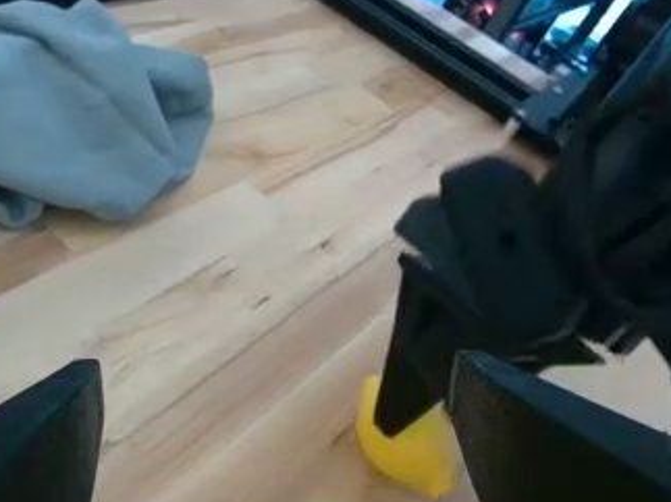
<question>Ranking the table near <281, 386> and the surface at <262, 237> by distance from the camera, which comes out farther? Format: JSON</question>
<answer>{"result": "surface at <262, 237>"}</answer>
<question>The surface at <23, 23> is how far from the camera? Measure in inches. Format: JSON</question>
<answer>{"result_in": 15.2}</answer>
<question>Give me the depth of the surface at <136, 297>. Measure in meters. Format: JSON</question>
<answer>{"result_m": 0.353}</answer>
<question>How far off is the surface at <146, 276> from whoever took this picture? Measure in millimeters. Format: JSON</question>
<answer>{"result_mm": 367}</answer>
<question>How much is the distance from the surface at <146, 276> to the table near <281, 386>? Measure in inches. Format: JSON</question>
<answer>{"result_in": 3.8}</answer>
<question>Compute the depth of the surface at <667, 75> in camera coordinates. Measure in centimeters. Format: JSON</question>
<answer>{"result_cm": 20.6}</answer>
